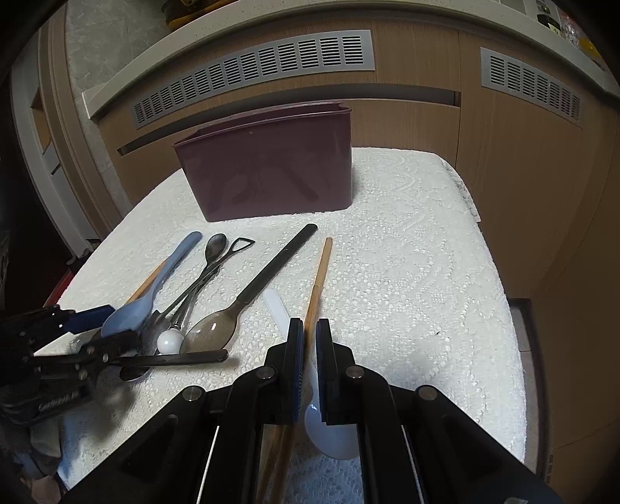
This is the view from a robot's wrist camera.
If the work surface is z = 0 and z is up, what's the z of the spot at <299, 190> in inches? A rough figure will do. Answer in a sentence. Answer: It's 1 in up.
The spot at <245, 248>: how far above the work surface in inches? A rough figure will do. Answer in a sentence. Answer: It's 0 in up.
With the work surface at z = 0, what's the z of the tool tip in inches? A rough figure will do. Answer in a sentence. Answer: The drop is 1 in.
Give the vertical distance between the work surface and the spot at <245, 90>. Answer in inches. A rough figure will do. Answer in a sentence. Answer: Its height is 5 in.
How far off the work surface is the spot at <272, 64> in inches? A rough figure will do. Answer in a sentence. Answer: Its height is 7 in.
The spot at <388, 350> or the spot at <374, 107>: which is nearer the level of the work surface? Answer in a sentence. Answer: It's the spot at <388, 350>.
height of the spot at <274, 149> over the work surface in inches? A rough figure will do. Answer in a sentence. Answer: Its height is 3 in.
